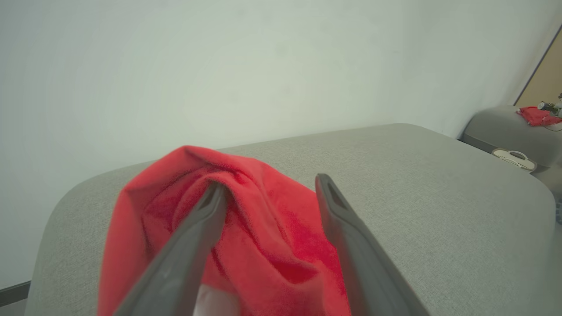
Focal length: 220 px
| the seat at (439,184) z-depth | 40 cm |
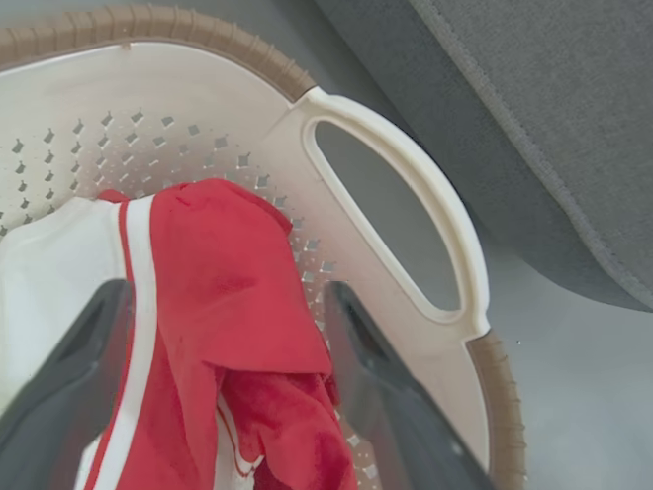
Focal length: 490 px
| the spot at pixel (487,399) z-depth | 19 cm |
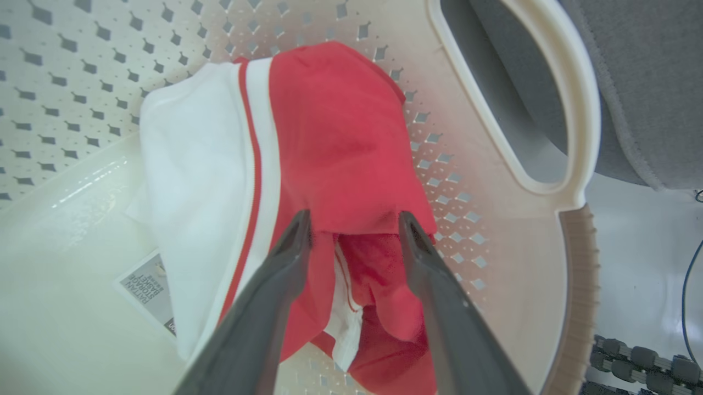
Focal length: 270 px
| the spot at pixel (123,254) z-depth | 17 cm |
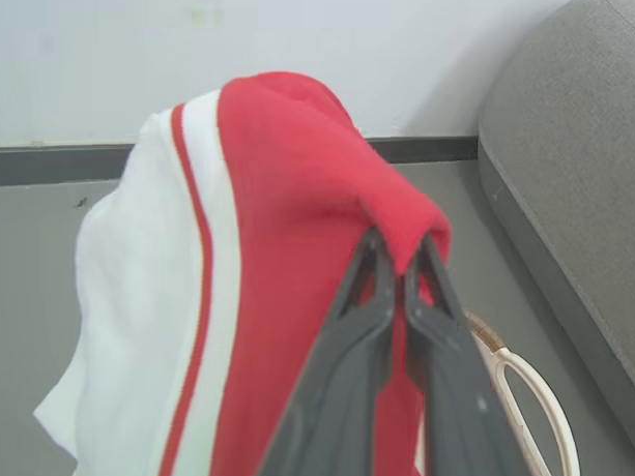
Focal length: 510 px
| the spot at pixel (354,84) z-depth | 61 cm |
